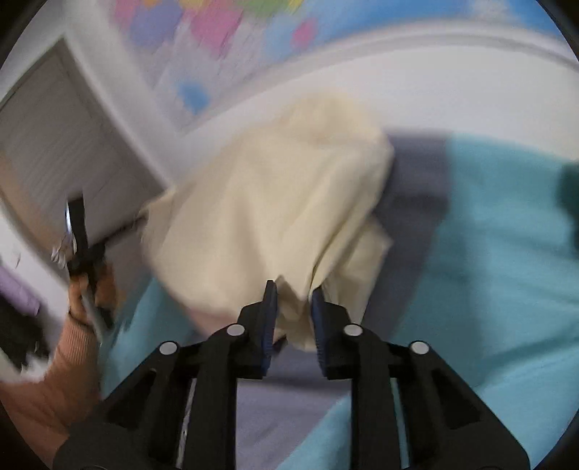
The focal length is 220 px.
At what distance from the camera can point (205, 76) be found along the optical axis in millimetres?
258

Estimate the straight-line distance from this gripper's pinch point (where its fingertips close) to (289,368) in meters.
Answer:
0.06

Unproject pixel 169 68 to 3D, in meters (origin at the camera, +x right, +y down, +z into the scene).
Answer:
(-0.219, -0.309, 0.278)

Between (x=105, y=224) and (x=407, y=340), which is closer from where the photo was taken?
(x=407, y=340)

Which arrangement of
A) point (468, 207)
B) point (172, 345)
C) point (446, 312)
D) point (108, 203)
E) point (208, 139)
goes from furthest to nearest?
point (108, 203) → point (208, 139) → point (468, 207) → point (446, 312) → point (172, 345)

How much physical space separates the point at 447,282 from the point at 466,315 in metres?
0.03

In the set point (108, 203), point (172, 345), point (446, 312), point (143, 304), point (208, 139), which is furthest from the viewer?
point (108, 203)

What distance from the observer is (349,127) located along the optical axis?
0.648 feet

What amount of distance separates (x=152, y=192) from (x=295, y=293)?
4.208ft

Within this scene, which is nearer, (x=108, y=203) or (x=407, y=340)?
(x=407, y=340)

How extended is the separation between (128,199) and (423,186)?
131.9cm

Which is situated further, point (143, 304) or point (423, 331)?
point (143, 304)

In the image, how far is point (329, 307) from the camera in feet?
0.31

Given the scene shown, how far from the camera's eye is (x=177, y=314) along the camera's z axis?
0.25 meters

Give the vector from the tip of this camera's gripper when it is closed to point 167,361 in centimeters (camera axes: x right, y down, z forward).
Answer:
(-4.3, 0.6, -7.0)

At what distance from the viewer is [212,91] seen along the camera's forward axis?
28.4cm

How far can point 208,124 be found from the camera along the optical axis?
37.8 cm

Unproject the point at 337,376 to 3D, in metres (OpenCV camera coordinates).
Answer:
(0.017, 0.049, 0.066)

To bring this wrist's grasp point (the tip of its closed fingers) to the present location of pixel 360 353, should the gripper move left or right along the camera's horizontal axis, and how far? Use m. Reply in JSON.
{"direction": "right", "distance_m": 0.023}

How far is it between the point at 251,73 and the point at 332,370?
0.29m

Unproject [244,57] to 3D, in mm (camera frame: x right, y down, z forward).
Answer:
(-52, -210, 196)

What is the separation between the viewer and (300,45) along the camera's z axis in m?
0.16

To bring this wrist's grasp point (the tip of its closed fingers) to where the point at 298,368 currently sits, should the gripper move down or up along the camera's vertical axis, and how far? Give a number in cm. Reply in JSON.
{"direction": "down", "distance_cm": 5.9}

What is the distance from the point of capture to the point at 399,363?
0.06 metres

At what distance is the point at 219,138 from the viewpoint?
401 millimetres

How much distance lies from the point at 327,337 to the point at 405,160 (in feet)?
0.61

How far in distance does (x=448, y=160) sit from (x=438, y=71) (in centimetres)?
8.5
